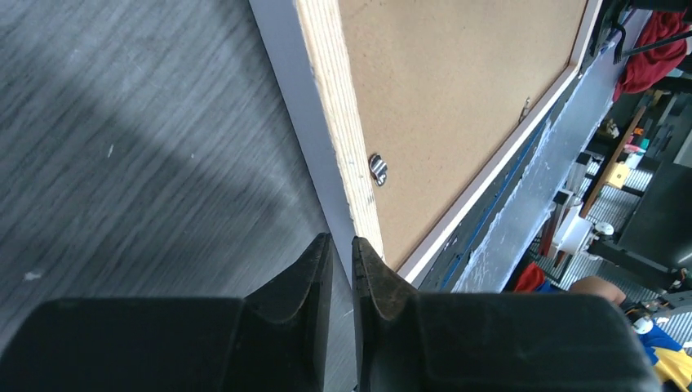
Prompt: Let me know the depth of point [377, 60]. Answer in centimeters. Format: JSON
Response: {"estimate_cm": 14.1}

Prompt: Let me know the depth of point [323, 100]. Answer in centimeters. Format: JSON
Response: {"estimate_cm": 10.9}

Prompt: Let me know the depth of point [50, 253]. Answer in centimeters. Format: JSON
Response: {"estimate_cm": 8.8}

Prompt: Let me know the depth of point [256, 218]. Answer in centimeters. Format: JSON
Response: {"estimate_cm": 13.7}

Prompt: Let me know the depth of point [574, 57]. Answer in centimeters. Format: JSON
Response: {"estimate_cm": 35.6}

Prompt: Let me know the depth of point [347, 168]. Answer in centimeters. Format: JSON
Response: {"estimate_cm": 13.2}

